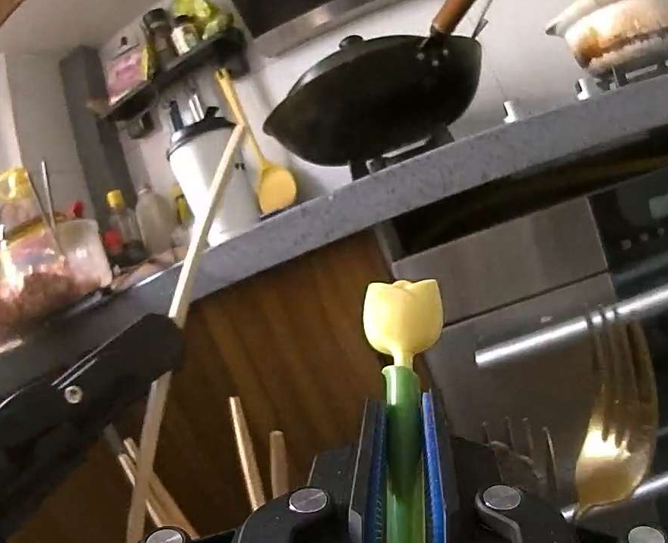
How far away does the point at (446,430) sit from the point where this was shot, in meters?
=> 0.100 meters
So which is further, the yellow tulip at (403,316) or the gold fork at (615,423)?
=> the yellow tulip
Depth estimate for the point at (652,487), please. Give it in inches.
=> 14.8 inches
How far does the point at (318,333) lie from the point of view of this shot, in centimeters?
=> 48.5 centimeters
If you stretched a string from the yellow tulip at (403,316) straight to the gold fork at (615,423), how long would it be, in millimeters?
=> 70 millimeters
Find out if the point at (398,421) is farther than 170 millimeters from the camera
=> nope
